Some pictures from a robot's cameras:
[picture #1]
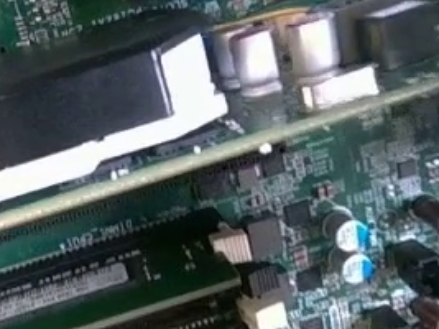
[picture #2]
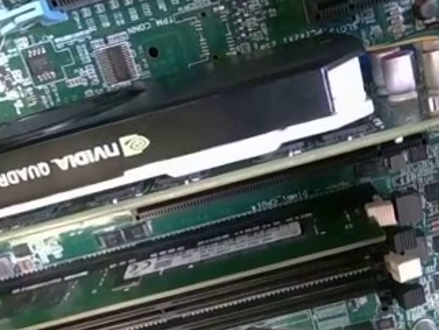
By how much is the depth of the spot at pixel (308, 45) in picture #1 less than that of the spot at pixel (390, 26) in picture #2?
0.063 meters
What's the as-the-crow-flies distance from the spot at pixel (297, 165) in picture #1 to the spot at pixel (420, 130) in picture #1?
Approximately 0.031 meters
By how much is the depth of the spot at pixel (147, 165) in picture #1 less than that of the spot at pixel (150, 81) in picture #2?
0.071 meters
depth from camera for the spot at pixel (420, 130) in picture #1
Approximately 0.169 meters
